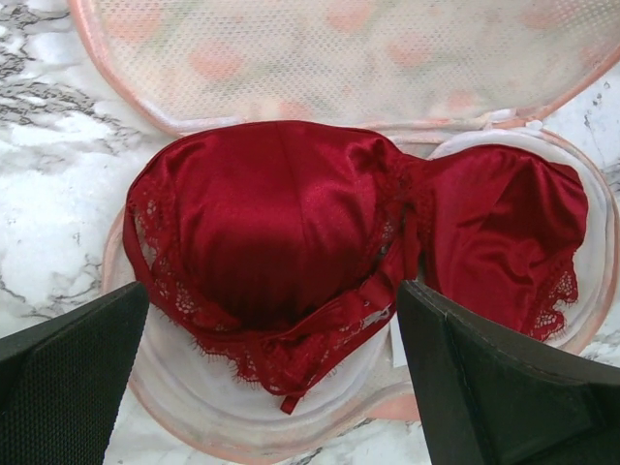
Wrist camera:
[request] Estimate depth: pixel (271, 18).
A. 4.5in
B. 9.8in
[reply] B
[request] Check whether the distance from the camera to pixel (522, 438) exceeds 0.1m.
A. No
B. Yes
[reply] A
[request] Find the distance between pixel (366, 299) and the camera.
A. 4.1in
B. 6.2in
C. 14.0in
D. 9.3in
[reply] D
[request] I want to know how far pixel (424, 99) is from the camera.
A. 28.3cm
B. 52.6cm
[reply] A
